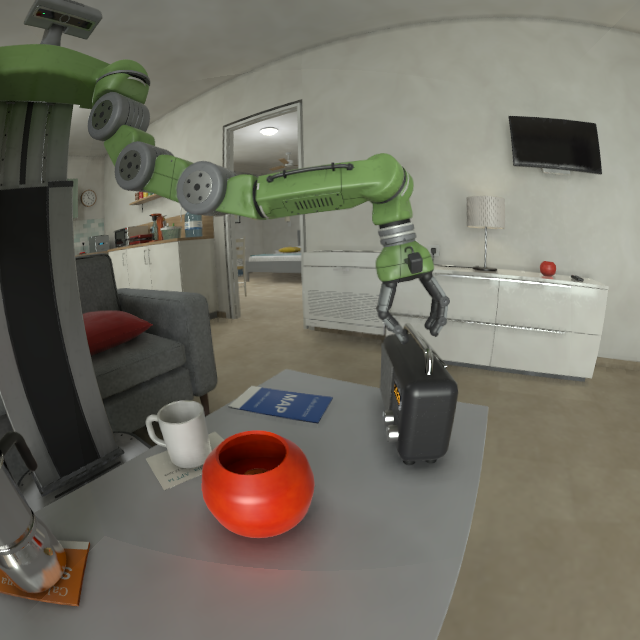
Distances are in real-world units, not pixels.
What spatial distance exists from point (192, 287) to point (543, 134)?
328.2 cm

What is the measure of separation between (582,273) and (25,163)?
273.6 centimetres

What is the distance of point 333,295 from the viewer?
2.429 meters

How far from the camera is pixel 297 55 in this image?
223.6cm

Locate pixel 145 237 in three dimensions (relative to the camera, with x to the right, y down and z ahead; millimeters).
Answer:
(-2124, -1004, 3401)

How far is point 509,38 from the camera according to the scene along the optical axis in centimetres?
139.1

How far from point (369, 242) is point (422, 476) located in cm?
214.1

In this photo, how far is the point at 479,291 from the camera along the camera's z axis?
1714 millimetres

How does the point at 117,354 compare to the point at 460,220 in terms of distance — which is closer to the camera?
the point at 117,354

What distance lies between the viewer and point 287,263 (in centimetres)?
579.0

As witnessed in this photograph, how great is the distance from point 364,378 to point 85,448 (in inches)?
58.63

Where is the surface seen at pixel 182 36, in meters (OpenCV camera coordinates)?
(-1.124, -2.318, 1.702)

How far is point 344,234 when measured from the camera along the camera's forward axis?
8.145 feet

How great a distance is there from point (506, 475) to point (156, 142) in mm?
4806

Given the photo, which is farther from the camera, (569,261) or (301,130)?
(301,130)

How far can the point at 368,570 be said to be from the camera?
284 mm

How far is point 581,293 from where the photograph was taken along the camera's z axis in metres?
1.391

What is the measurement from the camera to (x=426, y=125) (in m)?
1.938

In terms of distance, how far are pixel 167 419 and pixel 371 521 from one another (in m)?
0.367

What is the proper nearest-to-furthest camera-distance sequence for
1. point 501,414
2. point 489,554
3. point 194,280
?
1. point 489,554
2. point 501,414
3. point 194,280

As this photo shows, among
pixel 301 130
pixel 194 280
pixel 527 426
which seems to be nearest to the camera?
pixel 527 426

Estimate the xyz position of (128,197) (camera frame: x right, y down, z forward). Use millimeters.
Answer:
(-2900, -1855, 3990)

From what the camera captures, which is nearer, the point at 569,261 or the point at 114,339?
the point at 114,339
